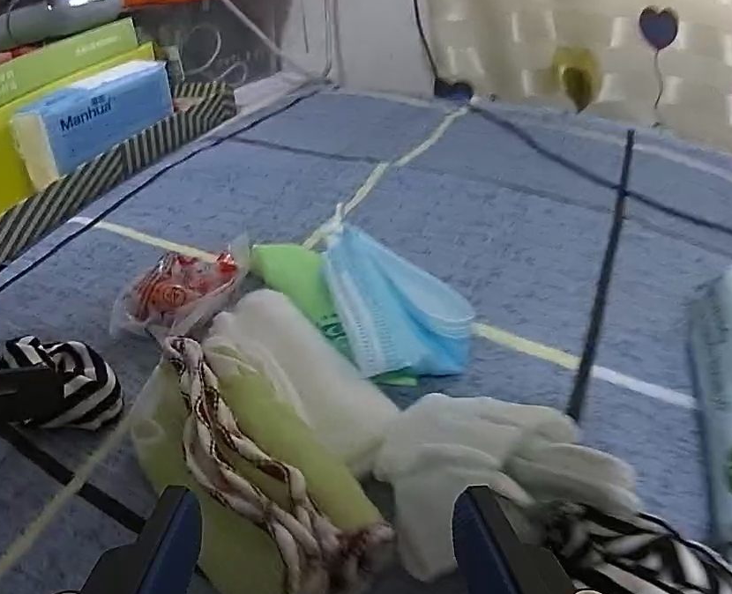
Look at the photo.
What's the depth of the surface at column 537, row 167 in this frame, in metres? 0.410 m
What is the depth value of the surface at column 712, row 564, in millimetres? 121 mm
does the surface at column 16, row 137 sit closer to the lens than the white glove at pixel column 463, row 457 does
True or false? false
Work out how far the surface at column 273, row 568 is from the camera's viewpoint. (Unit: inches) 5.0 in
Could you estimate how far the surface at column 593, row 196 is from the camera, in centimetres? 37.6 cm
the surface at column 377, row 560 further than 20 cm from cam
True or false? false
